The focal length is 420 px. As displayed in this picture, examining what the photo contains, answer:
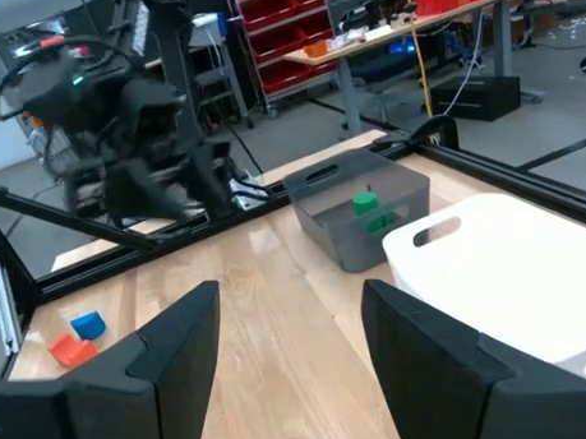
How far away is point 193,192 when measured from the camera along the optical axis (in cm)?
41.6

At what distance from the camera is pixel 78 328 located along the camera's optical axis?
1.698ft

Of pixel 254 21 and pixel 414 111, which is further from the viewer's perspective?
pixel 254 21

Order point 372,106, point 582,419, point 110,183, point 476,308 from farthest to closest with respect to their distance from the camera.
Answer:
point 372,106 → point 476,308 → point 110,183 → point 582,419

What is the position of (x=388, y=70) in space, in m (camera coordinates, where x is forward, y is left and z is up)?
(3.082, -0.682, 1.079)

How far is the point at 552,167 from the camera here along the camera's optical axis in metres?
2.103

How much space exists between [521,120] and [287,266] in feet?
8.444

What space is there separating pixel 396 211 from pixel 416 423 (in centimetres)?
42.4

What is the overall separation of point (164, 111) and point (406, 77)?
343.3 centimetres

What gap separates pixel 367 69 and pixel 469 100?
0.710m

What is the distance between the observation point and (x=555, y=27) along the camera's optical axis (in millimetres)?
3641

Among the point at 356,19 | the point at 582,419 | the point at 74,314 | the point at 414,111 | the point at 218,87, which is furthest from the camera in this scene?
the point at 218,87

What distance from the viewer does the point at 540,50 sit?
3.643 m

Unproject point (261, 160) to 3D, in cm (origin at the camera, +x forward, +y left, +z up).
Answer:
(307.4, 24.6, 44.2)

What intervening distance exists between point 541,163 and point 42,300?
89.33 inches

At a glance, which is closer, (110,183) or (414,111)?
(110,183)

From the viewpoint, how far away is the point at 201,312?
0.266 ft

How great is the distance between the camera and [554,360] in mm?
269

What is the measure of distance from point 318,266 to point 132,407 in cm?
50.6

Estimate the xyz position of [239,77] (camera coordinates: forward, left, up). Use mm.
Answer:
(3713, 494, 1290)

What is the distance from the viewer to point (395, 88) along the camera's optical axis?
3572 millimetres

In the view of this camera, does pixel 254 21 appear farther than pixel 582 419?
Yes

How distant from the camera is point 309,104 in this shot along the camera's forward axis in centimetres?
400.1
